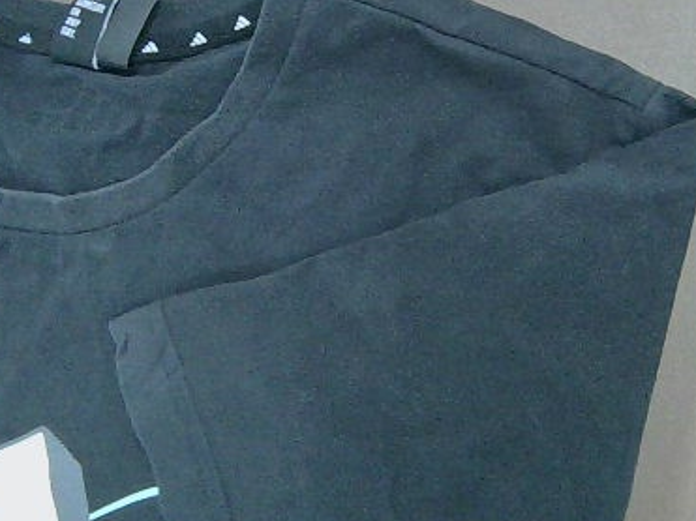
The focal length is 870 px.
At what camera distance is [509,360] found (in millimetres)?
291

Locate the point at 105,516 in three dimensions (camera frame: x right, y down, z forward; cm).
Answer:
(-9.0, 9.5, 32.5)

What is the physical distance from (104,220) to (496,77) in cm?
15.8

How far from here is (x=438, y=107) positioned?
1.006 ft

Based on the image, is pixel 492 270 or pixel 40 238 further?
pixel 40 238

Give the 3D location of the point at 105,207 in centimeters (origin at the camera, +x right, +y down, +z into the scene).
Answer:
(-9.4, -2.1, 33.4)

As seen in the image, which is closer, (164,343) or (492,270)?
(492,270)

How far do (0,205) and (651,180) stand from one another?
9.67 inches

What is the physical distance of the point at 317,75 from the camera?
31.7 cm

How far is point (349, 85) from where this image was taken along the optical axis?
1.032ft

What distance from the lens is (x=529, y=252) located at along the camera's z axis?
29.3cm

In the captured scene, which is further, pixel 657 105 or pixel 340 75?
pixel 340 75

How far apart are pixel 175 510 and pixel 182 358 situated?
5.4 cm

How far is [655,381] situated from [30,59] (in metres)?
0.268

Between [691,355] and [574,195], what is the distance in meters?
0.062

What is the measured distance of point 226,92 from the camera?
327 mm

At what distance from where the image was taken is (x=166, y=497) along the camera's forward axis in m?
0.317

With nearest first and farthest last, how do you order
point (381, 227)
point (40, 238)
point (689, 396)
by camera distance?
point (689, 396)
point (381, 227)
point (40, 238)

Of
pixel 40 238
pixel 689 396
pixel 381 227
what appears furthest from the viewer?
pixel 40 238

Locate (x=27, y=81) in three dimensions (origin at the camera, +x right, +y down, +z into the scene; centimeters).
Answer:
(-13.3, -7.4, 35.0)

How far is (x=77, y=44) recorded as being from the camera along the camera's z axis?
339 mm

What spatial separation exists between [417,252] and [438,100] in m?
0.055

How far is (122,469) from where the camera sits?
32.5 cm
